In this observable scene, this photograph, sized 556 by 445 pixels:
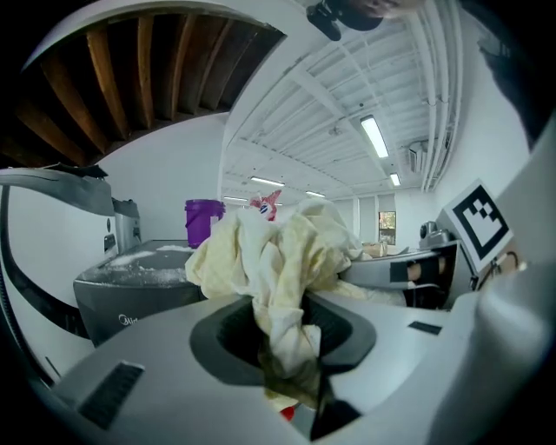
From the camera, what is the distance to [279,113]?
157.2cm

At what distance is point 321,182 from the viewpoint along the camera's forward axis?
4150 mm

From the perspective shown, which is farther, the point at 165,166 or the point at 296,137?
the point at 296,137

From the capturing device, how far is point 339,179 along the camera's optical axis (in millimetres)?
3947

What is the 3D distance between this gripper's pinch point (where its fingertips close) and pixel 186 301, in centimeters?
13.5

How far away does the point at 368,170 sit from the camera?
3.01 metres

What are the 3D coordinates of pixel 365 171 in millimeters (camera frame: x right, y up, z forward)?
(2422, 1463, 3090)

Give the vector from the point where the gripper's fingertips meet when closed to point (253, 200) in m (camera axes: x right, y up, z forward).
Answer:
(-0.131, 0.174, 0.531)

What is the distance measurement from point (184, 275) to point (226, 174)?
4.16m

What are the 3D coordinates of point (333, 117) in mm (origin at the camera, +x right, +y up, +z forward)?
(826, 1594, 1549)

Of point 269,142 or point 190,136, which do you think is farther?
point 269,142

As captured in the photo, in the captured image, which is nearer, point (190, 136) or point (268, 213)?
point (268, 213)

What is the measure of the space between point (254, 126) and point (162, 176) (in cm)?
161.5

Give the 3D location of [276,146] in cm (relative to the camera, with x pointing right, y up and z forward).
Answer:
(-2.3, 161.6, 247.5)

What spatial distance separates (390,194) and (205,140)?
5958 millimetres

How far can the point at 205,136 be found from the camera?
1.30 metres

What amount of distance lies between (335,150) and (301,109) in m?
1.31

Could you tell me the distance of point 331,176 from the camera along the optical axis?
12.382 ft

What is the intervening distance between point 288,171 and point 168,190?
3.00 m

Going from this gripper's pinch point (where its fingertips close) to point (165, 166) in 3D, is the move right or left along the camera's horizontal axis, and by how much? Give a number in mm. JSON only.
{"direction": "left", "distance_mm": 1186}

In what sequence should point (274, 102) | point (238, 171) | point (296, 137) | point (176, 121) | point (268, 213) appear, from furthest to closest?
point (238, 171) → point (296, 137) → point (274, 102) → point (176, 121) → point (268, 213)

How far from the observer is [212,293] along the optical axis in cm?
9.8

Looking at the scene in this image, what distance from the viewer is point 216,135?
1391 mm

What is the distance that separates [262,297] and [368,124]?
6.704ft

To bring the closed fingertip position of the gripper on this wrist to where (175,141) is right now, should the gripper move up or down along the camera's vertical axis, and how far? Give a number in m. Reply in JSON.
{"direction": "up", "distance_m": 0.975}

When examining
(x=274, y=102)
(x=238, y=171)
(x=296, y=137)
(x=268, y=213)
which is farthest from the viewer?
(x=238, y=171)

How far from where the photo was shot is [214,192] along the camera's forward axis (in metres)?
1.45
